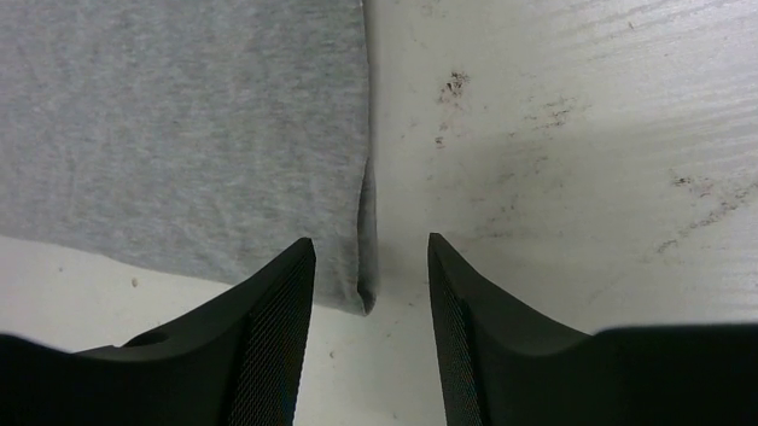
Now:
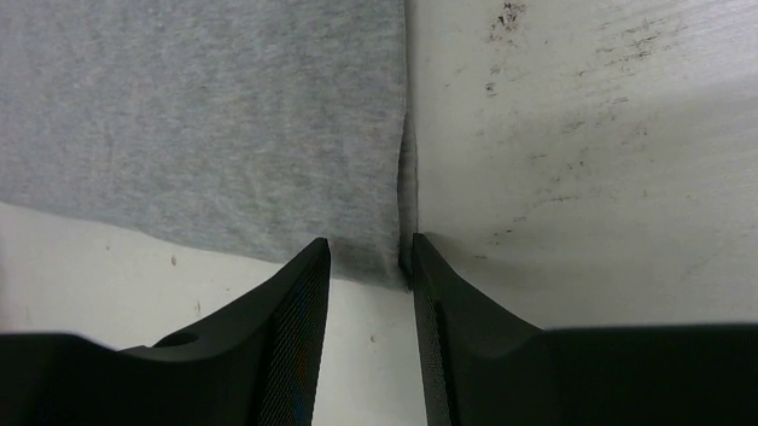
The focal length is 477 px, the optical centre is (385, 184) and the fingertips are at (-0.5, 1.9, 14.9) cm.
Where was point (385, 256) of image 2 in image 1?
[345, 282]
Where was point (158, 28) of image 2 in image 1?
[131, 64]
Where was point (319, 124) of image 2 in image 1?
[287, 163]
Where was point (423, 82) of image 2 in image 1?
[382, 133]
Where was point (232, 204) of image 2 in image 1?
[201, 232]
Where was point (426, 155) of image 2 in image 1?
[383, 195]
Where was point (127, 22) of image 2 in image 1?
[98, 55]
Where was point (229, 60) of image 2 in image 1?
[203, 100]
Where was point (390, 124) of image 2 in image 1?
[353, 168]
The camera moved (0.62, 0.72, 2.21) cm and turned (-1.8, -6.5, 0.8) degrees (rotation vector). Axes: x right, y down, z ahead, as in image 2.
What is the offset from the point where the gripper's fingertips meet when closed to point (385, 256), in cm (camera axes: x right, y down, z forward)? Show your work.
Match in image 1: (345, 282)
Lens distortion: small
Without the rotation = (345, 282) rotated by (1.8, 6.5, -0.8) degrees = (401, 266)
Disparity in x = 401 - 385 = 16 px
Pixels from centre = 401 - 385 = 16 px
Depth = (focal length * move right - pixels from centre * move ahead) / disparity = (477 * 0.62 - 16 * 2.21) / 16 = (295.74 - 35.36) / 16 = 260.38 / 16 = 16.3 cm
Right of the camera = (x - centre x) * depth / focal length = (385 - 385) * 16.3 / 477 = 0.0 cm
Down from the camera = (y - centre y) * depth / focal length = (256 - 184) * 16.3 / 477 = 2.5 cm
From the fingertips = (right, down, depth) - fingertips = (0.0, 2.5, 16.3) - (-0.5, 1.9, 14.9) = (0.5, 0.6, 1.4) cm
Would closing now pinch that exact spot? maybe
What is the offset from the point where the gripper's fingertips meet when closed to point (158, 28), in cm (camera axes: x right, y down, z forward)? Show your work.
Match in image 1: (131, 64)
Lens distortion: small
Without the rotation = (131, 64) rotated by (1.8, 6.5, -0.8) degrees = (193, 58)
Disparity in x = 193 - 158 = 35 px
Pixels from centre = 193 - 385 = -192 px
Depth = (focal length * move right - pixels from centre * move ahead) / disparity = (477 * 0.62 - (-192) * 2.21) / 35 = (295.74 - (-424.32)) / 35 = 720.06 / 35 = 20.6 cm
Right of the camera = (x - centre x) * depth / focal length = (158 - 385) * 20.6 / 477 = -9.8 cm
Down from the camera = (y - centre y) * depth / focal length = (28 - 184) * 20.6 / 477 = -6.7 cm
From the fingertips = (right, down, depth) - fingertips = (-9.8, -6.7, 20.6) - (-0.5, 1.9, 14.9) = (-9.3, -8.6, 5.7) cm
Would closing now pinch that exact spot? no
